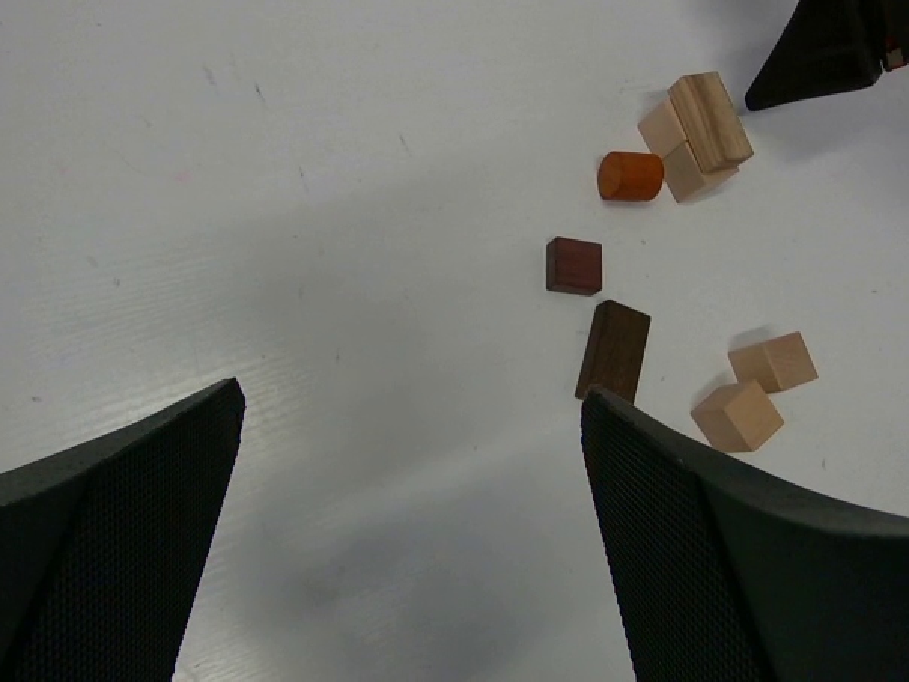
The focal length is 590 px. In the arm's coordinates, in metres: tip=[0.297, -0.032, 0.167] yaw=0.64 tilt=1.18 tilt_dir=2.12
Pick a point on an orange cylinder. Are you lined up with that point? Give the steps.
Orange cylinder: at (632, 176)
Spot straight below the gripper: (351, 444)
Offset right in the picture: about 0.156 m
Offset up in the picture: about 0.159 m
Picture right, in the arm's axes = (cos(yaw), sin(yaw)) = (cos(0.64), sin(0.64)) = (0.802, 0.597)
Picture up, in the arm's axes = (-sin(yaw), cos(yaw)) = (-0.597, 0.802)
Move = offset right * picture right + offset up * picture up = 0.156 * (0.802, 0.597) + 0.159 * (-0.597, 0.802) = (0.030, 0.221) m
New position = tip + move = (0.297, -0.032) + (0.030, 0.221) = (0.327, 0.189) m
Length of the move = sqrt(0.030^2 + 0.221^2) = 0.223 m
Lined up (within 0.02 m)? 0.223 >= 0.02, so no
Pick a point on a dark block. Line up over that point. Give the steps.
Dark block: at (575, 271)
Spot straight below the gripper: (351, 444)
Offset right in the picture: about 0.122 m
Offset up in the picture: about 0.101 m
Picture right, in the arm's axes = (cos(yaw), sin(yaw)) = (cos(0.64), sin(0.64)) = (0.802, 0.597)
Picture up, in the arm's axes = (-sin(yaw), cos(yaw)) = (-0.597, 0.802)
Move = offset right * picture right + offset up * picture up = 0.122 * (0.802, 0.597) + 0.101 * (-0.597, 0.802) = (0.038, 0.154) m
New position = tip + move = (0.297, -0.032) + (0.038, 0.154) = (0.335, 0.122) m
Length of the move = sqrt(0.038^2 + 0.154^2) = 0.159 m
Already lined up (within 0.02 m)? 0.159 >= 0.02, so no
